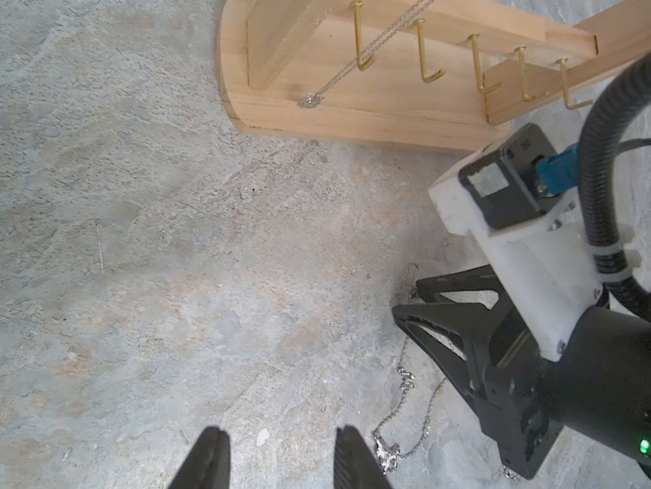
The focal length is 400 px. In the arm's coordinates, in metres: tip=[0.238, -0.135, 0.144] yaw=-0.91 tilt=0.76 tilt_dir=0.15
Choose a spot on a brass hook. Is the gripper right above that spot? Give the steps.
Brass hook: pixel (418, 21)
Going straight down, the gripper lands at: (179, 356)
Gap right in the image: about 0.096 m
Gap up in the image: about 0.157 m
Image right, in the arm's axes = (cos(yaw), sin(yaw)) = (cos(-0.91), sin(-0.91)) = (0.614, -0.790)
Image up, in the arm's axes = (-sin(yaw), cos(yaw)) = (0.790, 0.614)
Move = gap right * image right + gap up * image up = 0.096 * (0.614, -0.790) + 0.157 * (0.790, 0.614) = (0.183, 0.021) m
New position = tip + move = (0.238, -0.135) + (0.183, 0.021) = (0.421, -0.114) m
Length of the move = sqrt(0.183^2 + 0.021^2) = 0.184 m
Lined up (within 0.02 m)? 0.184 >= 0.02, so no
